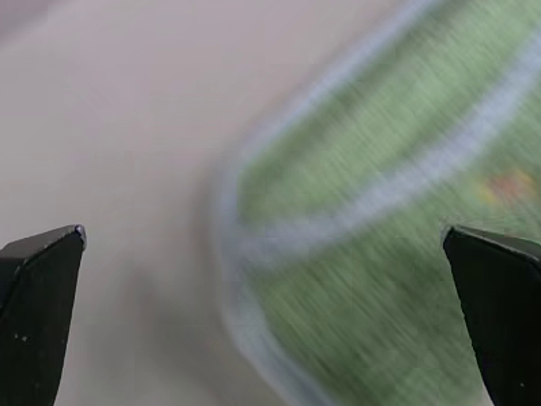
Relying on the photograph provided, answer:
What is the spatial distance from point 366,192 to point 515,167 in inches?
1.61

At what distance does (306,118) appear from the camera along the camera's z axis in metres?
0.175

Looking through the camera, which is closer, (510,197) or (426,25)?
(510,197)

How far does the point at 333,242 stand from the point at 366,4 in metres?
0.096

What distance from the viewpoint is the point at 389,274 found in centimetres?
14.4

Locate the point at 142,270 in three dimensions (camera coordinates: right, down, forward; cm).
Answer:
(-3.8, 2.0, 15.6)

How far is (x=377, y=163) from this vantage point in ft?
0.533

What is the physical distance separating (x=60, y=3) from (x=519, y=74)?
18.4cm

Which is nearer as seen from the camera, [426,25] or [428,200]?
[428,200]

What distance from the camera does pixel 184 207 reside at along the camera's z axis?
16.5 cm

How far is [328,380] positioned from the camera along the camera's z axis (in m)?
0.135

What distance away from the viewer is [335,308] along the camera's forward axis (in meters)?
0.143

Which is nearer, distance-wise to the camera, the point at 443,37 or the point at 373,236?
the point at 373,236

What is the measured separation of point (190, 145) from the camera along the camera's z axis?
0.580ft

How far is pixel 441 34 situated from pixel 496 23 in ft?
0.058

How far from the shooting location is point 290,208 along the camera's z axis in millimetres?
159

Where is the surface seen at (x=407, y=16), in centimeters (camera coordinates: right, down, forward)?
(4.6, -6.4, 19.1)

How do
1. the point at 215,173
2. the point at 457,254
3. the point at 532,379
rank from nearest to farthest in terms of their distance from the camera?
the point at 532,379 < the point at 457,254 < the point at 215,173

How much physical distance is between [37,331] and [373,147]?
11.6cm

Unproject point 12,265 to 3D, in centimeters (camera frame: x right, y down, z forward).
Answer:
(-3.7, 0.9, 7.4)

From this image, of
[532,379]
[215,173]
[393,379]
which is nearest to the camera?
[532,379]

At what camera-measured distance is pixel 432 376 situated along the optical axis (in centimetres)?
13.2

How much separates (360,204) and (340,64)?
5.5cm
